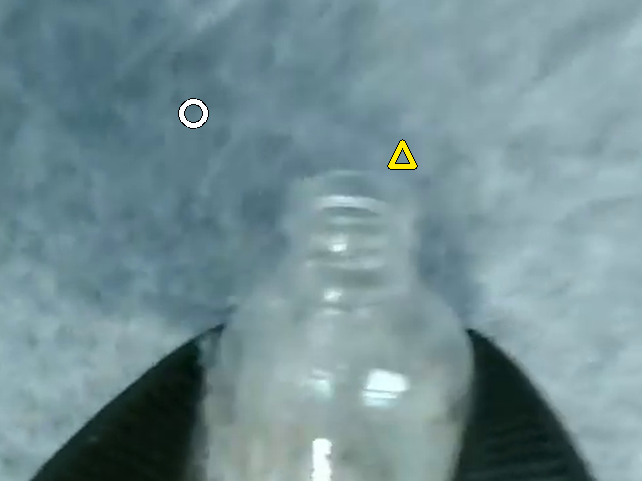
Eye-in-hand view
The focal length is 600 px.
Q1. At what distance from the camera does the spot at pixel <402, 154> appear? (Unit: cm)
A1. Approx. 10.6 centimeters.

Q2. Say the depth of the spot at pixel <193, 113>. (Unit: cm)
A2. Approx. 10.4 centimeters.

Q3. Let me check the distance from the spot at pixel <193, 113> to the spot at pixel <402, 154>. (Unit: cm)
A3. Approx. 3.7 centimeters.

